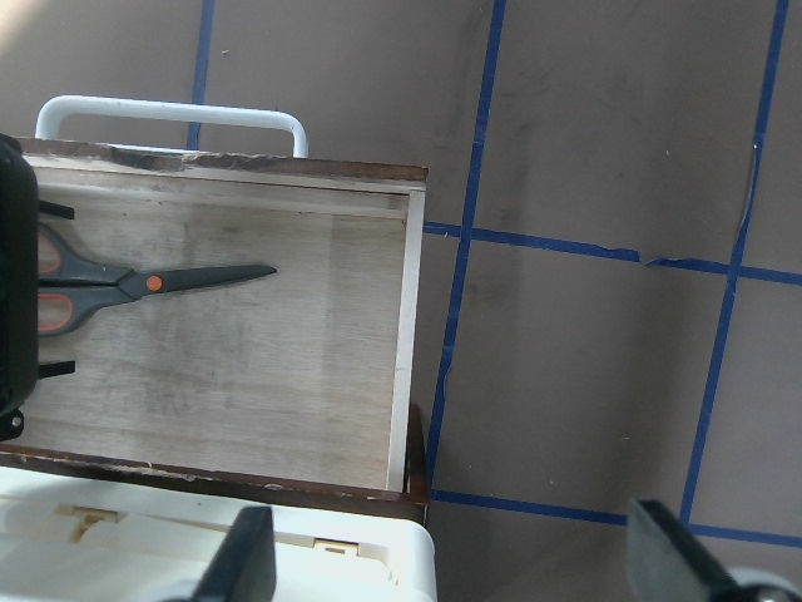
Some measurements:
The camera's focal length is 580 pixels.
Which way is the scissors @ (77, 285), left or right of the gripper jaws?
left

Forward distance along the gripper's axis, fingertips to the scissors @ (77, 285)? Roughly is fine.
222 mm

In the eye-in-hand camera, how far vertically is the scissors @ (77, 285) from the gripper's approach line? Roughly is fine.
47 mm up

